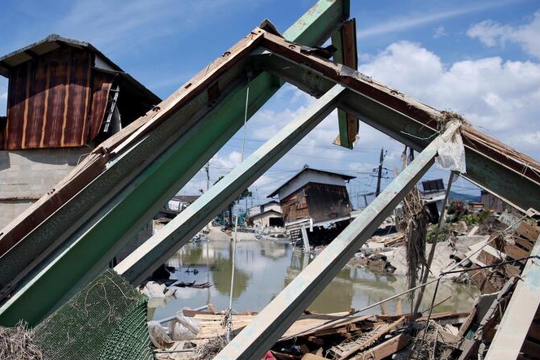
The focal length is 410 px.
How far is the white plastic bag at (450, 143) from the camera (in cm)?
281.6
